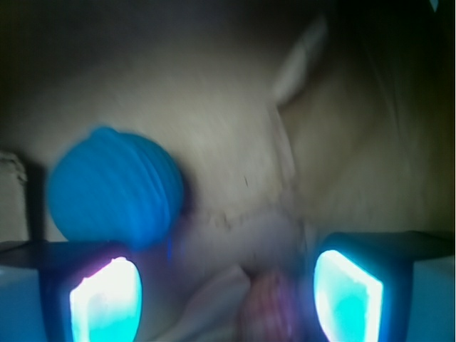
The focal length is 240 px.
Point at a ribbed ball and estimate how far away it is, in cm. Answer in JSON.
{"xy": [115, 187], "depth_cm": 6.6}
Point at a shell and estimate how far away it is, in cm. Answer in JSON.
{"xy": [268, 309], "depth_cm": 8.4}
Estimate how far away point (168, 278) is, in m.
0.09
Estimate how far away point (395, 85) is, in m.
0.09
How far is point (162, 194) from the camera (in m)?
0.07
